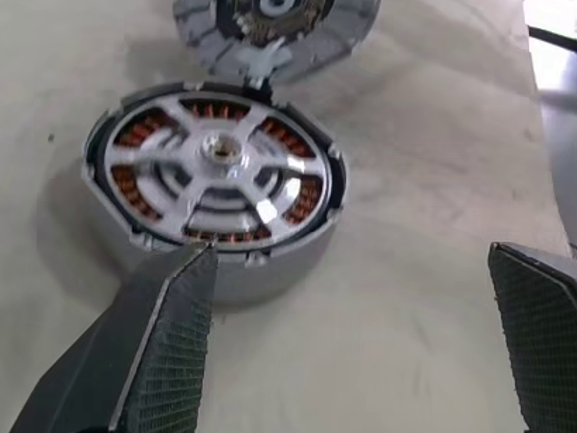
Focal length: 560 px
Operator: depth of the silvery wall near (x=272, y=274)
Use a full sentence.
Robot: By my estimate, the silvery wall near (x=272, y=274) is 171 mm from the camera.
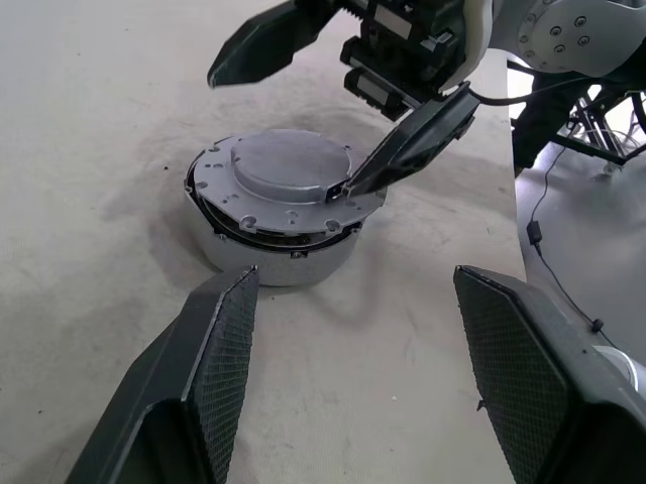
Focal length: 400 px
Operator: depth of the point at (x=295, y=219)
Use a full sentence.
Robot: By my estimate, the point at (x=295, y=219) is 170 mm from the camera.
